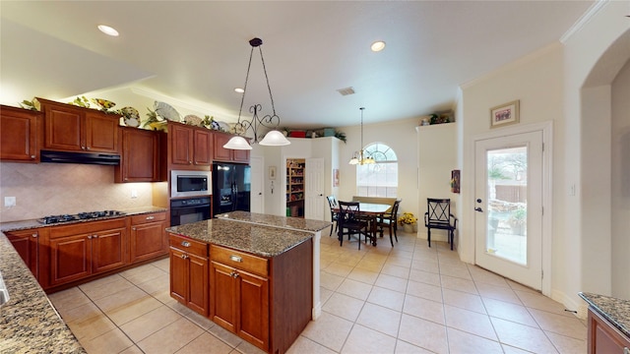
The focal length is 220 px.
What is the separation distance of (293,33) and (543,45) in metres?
2.79

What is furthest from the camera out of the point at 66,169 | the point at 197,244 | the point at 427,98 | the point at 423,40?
the point at 427,98

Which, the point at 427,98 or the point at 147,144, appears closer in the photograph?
the point at 147,144

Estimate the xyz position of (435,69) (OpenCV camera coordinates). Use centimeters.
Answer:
(166, -148, 304)

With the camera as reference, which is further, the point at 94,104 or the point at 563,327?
the point at 94,104

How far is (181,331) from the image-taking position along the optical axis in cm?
200

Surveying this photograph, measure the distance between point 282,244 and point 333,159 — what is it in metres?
4.53

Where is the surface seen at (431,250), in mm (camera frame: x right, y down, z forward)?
(2168, 1363, 4117)

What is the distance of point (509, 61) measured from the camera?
9.19 ft

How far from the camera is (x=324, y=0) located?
1.83m

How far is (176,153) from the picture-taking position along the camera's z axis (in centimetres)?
358

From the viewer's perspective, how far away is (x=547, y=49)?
251 cm

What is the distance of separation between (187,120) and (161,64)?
1.18 metres

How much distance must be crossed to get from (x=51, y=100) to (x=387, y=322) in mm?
4501

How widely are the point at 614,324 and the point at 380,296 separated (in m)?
1.96

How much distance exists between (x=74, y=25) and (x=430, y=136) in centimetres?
552

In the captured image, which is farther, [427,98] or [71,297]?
[427,98]

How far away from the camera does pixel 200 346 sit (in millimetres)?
1840

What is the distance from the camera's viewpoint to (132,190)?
11.7 feet

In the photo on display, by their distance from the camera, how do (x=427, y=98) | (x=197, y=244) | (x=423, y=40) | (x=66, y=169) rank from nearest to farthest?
1. (x=197, y=244)
2. (x=423, y=40)
3. (x=66, y=169)
4. (x=427, y=98)

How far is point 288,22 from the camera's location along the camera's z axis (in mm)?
2084

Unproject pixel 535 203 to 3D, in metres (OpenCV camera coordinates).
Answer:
(2.69, 0.32, 2.69)

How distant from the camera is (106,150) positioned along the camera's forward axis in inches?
121
